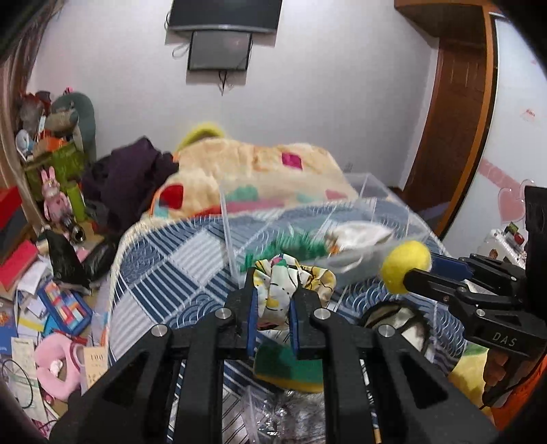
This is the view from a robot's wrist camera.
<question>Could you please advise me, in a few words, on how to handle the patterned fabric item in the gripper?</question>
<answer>Grip it gently without snagging it.</answer>
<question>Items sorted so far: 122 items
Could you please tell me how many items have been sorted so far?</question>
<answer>So far, 122 items have been sorted.</answer>
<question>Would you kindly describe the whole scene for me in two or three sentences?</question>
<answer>Two black robot grippers are working over a bed with striped, patterned bedding, where a clear bin holds a few soft-looking items. One gripper holds a colourful piece of fabric and the other is at a round yellow object. A screen hangs on the pale wall behind, a wooden door is on the right, and the left side of the room is cluttered.</answer>
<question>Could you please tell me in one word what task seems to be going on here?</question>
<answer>Tidying</answer>
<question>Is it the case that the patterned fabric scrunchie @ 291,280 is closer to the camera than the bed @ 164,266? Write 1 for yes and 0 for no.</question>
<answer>1</answer>
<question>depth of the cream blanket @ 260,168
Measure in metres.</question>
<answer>0.717 m.</answer>
